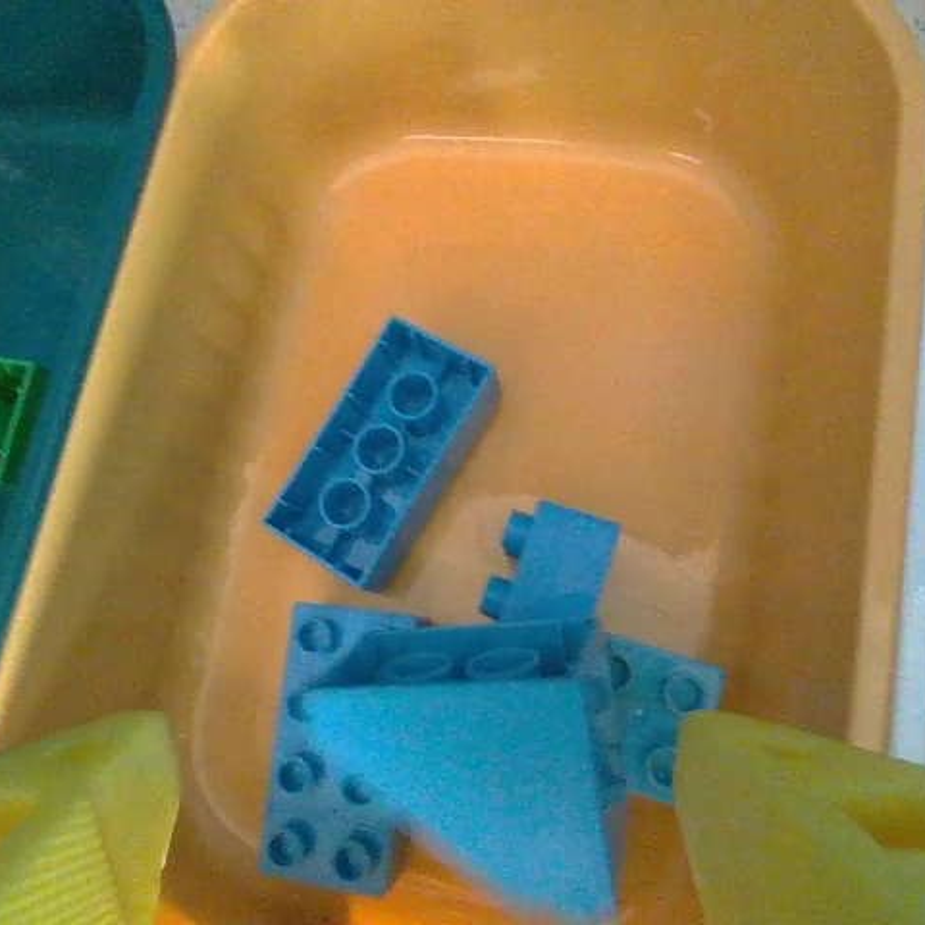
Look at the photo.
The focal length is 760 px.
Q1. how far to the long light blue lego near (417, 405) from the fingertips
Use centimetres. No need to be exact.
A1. Roughly 11 cm.

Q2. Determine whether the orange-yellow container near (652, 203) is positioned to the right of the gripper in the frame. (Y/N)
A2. Y

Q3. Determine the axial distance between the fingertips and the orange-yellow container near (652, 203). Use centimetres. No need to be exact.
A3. Something like 16 cm.

